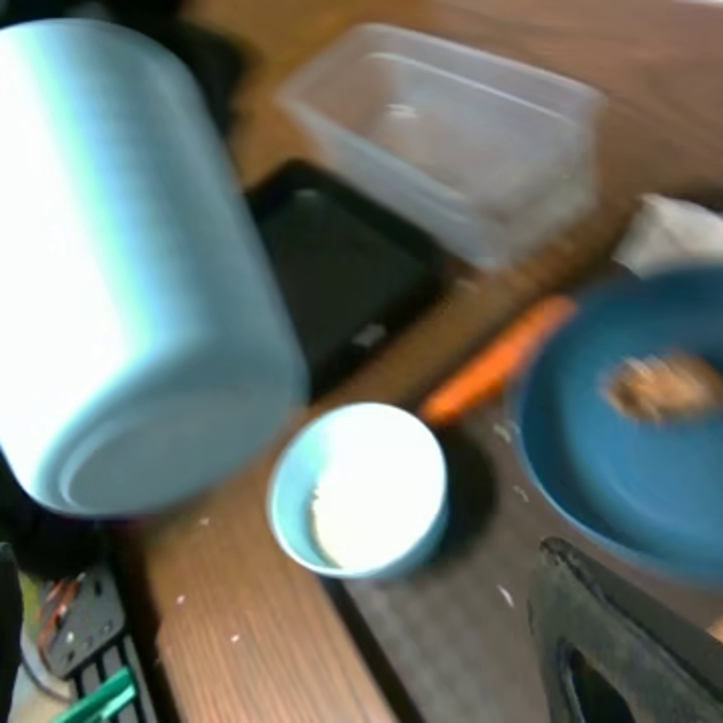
Poking the carrot so it moves toward the image's vertical centre line: left or right side?
Right
Suppose the carrot gets bumped rightward in the photo. Does that move it toward the centre?
No
